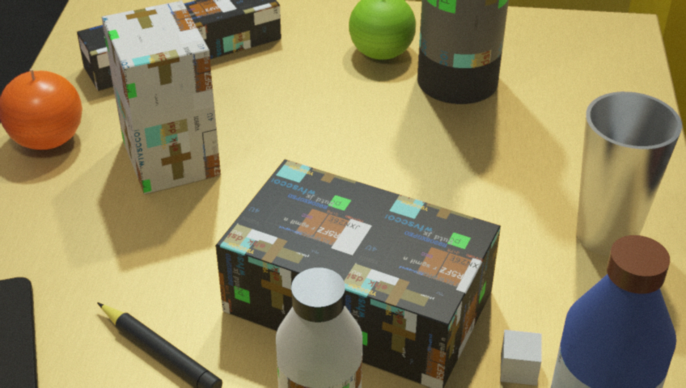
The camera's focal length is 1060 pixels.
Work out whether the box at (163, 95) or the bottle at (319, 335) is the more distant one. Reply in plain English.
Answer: Checking the box at (163, 95) against the bottle at (319, 335), the farther from the camera turns out to be the box.
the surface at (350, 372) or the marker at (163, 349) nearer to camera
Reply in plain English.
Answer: Depth-wise, of the surface at (350, 372) and the marker at (163, 349), the nearer is the surface at (350, 372).
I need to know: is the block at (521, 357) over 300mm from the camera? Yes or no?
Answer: Yes.
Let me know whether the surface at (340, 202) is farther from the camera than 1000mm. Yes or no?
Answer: No.
